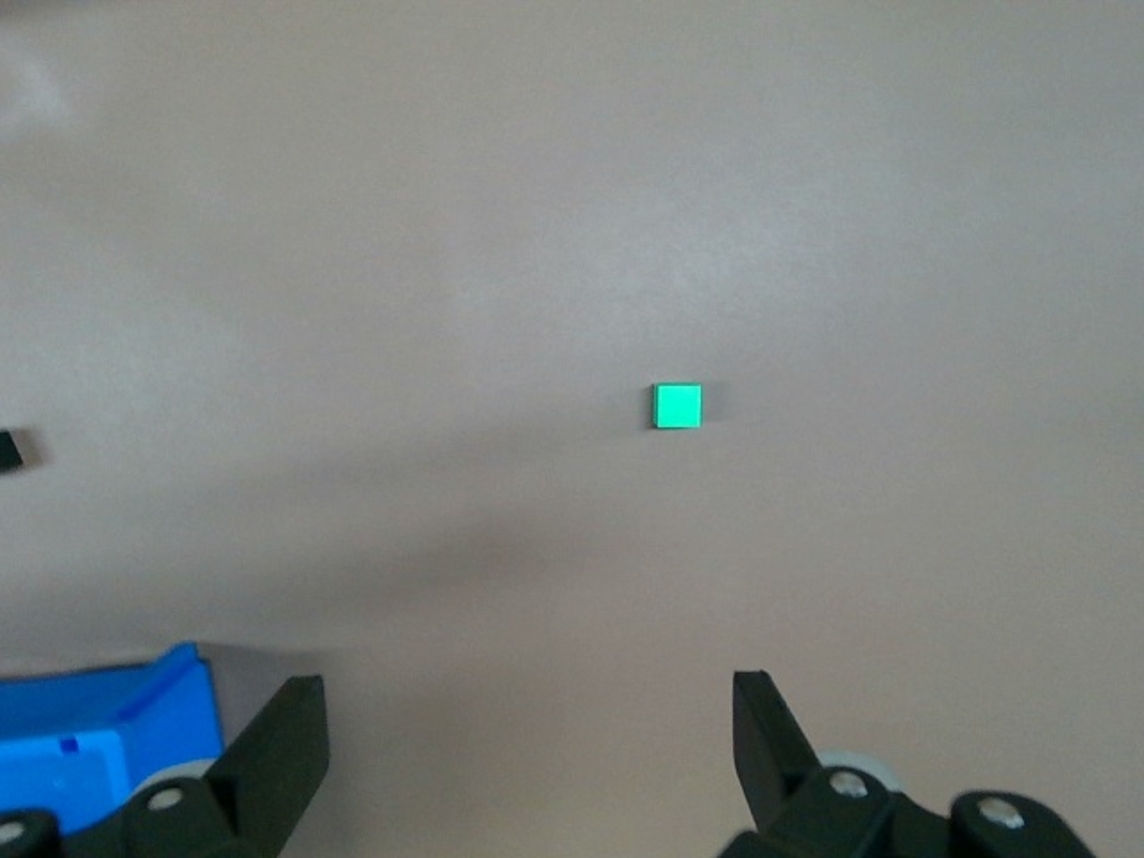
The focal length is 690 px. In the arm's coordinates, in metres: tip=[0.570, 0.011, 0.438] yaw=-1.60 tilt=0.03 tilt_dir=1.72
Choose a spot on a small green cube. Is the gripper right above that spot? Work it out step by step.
Small green cube: at (676, 401)
Where the gripper would land: (575, 437)
Offset right in the image ≈ 0.085 m
Offset up in the image ≈ 0.032 m
Image right, in the arm's axes = (cos(yaw), sin(yaw)) = (cos(-1.60), sin(-1.60)) = (-0.029, -1.000)
Image up, in the arm's axes = (-sin(yaw), cos(yaw)) = (1.000, -0.029)
Move = offset right · image right + offset up · image up = 0.085 · (-0.029, -1.000) + 0.032 · (1.000, -0.029) = (0.030, -0.086) m
Goal = tip + move = (0.570, 0.011) + (0.030, -0.086) = (0.600, -0.075) m
Distance to move = √(0.030² + (-0.086)²) = 0.091 m
Lined up (within 0.02 m)? 0.091 ≥ 0.02, so no
